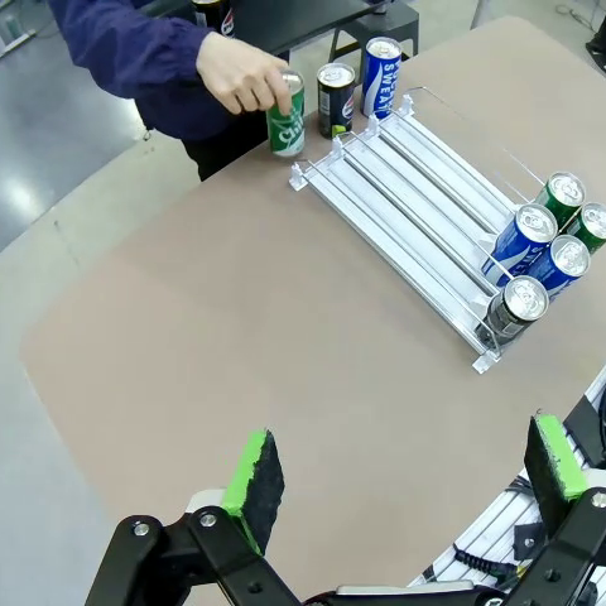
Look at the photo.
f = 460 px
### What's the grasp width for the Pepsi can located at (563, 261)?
1.9 inches.

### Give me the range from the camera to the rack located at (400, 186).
25.8 inches.

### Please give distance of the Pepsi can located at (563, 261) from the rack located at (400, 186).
10.9 inches.

